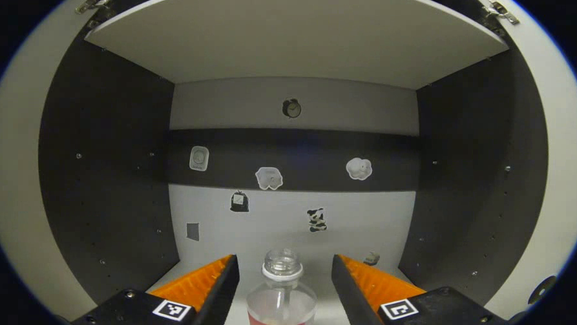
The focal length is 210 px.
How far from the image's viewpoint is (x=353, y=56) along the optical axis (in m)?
0.242

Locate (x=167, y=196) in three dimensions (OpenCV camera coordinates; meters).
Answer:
(-0.234, 0.072, 0.346)

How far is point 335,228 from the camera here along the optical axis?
33.9 cm

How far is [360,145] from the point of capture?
0.333 metres

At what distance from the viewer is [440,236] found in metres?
0.238

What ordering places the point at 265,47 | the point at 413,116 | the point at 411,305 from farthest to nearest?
the point at 413,116 → the point at 265,47 → the point at 411,305

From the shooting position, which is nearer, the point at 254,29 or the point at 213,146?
the point at 254,29

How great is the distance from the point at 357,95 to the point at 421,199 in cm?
24.0

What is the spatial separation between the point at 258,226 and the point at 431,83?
424 mm

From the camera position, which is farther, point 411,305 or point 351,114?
point 351,114

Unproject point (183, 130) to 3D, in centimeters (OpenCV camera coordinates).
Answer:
(-19.3, -6.8, 34.4)

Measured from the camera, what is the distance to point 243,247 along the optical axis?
347 millimetres

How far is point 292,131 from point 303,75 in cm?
11.5

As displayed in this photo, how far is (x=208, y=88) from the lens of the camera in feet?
1.119

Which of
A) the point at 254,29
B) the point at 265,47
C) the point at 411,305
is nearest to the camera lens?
the point at 411,305

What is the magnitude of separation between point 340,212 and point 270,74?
0.296 m

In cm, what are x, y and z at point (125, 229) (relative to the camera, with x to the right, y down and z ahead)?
(-23.9, 10.8, 21.6)

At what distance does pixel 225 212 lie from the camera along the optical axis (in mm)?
346

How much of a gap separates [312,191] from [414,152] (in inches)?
8.11

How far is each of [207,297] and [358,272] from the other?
0.321ft

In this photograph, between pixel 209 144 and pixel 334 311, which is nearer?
pixel 334 311

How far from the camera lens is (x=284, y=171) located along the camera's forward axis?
33.9 cm

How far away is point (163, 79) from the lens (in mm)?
304
